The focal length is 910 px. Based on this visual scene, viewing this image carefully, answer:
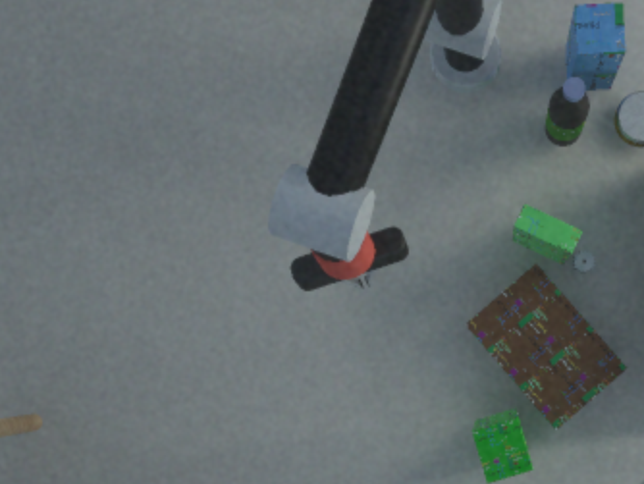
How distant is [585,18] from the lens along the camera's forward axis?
127.3 centimetres

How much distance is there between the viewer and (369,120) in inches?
39.60

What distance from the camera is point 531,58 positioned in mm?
1472

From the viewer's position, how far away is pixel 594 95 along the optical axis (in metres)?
1.45

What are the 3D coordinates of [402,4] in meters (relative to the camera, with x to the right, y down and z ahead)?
(0.085, -0.247, 0.970)

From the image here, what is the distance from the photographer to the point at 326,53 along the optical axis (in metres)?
1.54

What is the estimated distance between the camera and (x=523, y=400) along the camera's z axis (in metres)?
1.41

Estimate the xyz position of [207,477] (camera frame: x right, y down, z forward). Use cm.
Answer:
(-18.0, 37.7, 149.7)

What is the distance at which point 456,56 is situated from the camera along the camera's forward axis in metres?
1.39

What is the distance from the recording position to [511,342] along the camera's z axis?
4.499 feet

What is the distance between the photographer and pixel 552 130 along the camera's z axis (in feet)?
4.52

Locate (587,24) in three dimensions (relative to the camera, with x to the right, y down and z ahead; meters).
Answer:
(0.374, -0.311, 1.271)
